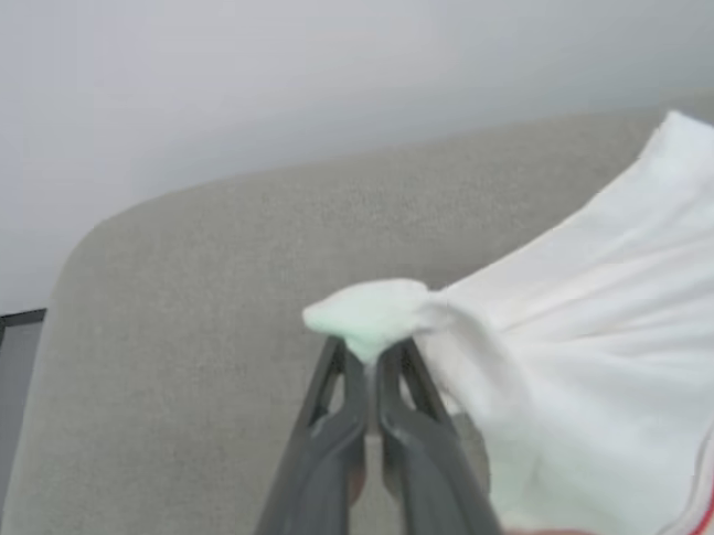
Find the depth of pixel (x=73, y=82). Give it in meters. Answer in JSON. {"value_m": 0.512}
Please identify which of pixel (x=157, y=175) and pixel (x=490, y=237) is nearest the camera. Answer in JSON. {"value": "pixel (x=490, y=237)"}
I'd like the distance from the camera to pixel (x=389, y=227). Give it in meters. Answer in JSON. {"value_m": 0.381}
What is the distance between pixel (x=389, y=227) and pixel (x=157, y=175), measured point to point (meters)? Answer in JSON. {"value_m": 0.346}
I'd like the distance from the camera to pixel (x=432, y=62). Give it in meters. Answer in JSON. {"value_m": 0.500}
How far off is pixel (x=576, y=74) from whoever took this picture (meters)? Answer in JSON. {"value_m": 0.511}
